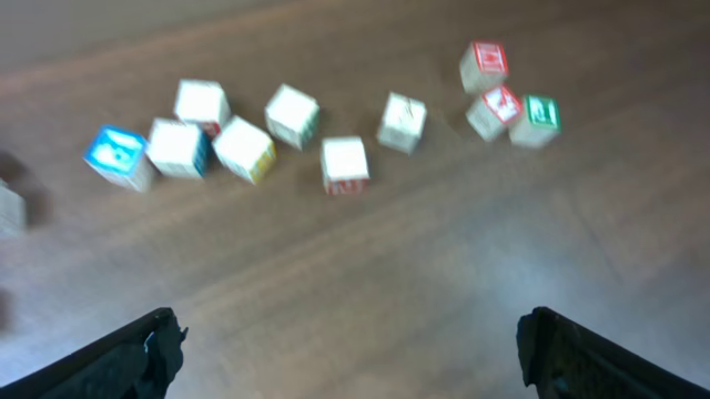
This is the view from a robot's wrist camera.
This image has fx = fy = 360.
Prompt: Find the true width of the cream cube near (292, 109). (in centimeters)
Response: ~4.2 cm

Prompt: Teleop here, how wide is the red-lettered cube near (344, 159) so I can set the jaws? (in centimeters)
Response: ~3.4 cm

